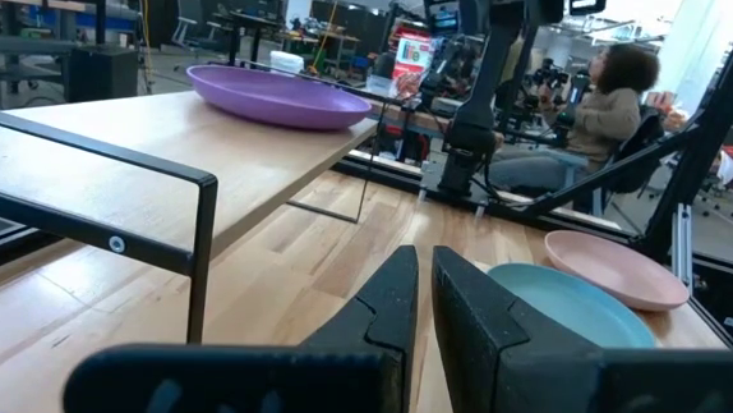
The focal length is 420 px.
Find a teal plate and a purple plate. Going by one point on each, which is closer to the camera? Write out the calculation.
Teal plate: pixel (565, 298), depth ~ 53.5 cm
Purple plate: pixel (250, 104), depth ~ 37.8 cm
Comparison: 37.8 < 53.5
Closer to the camera: purple plate
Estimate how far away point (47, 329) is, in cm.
30.4
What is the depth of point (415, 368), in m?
0.36
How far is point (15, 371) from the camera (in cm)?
26.8
